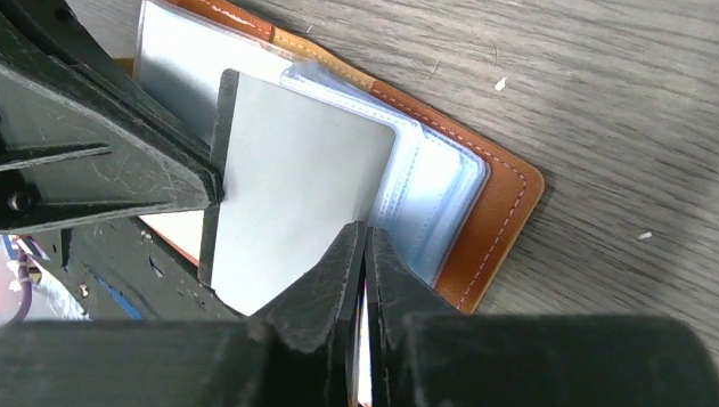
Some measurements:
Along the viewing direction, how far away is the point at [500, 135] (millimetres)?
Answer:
126 millimetres
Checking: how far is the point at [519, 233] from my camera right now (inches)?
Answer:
5.1 inches
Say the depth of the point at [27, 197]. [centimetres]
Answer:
17.1 centimetres
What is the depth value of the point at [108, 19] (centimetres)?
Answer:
24.6 centimetres
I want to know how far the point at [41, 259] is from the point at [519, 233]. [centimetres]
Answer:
37.0 centimetres
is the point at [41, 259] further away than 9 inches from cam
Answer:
yes
